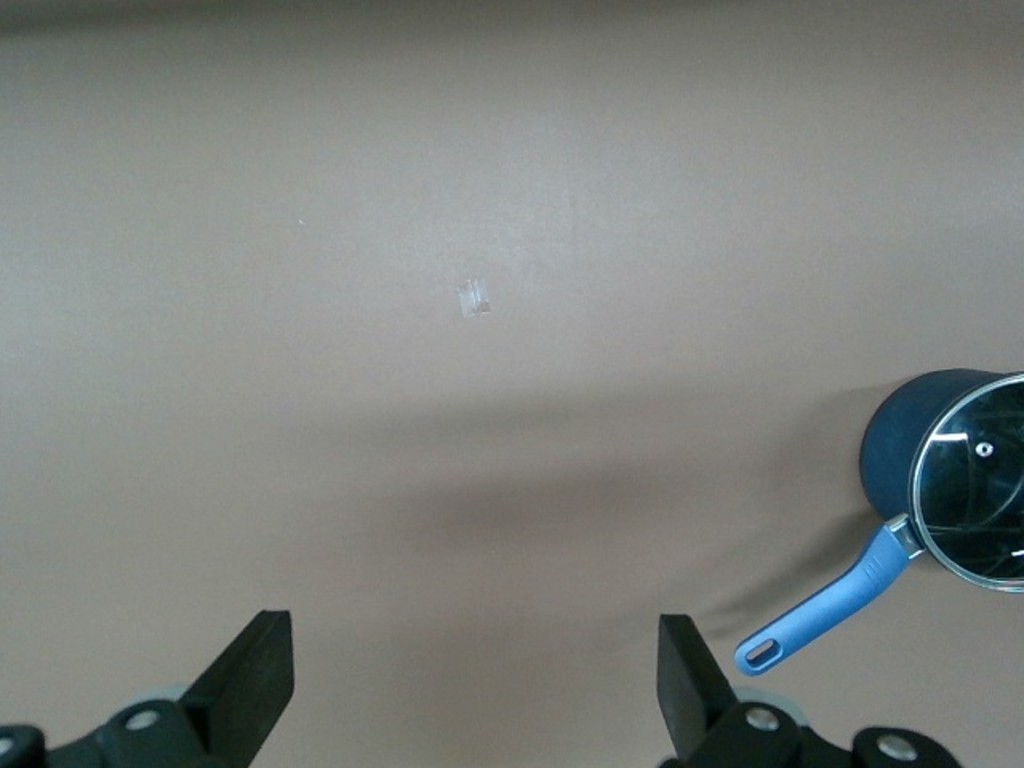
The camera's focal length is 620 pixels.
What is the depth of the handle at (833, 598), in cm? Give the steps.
True size ≈ 16.5 cm
Endpoints: (744, 672), (906, 539)
Size in the image = √((906 − 744)² + (672 − 539)²) = 210 px
Distance from the camera = focal length × true size ÷ size in the image = 620 × 16.5 ÷ 210 = 48.7 cm
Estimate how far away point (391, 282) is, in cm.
53.1
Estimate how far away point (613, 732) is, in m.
0.586
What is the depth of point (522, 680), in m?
0.579
